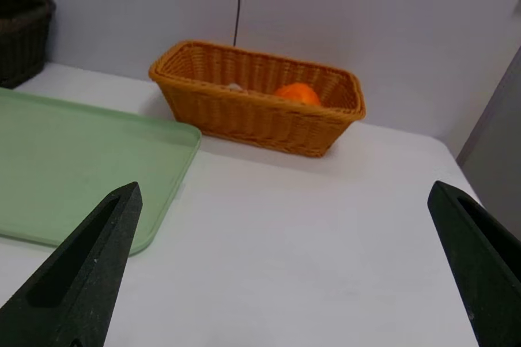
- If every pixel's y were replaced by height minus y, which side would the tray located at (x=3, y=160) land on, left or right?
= left
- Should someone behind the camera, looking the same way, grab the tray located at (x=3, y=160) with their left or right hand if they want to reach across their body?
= right
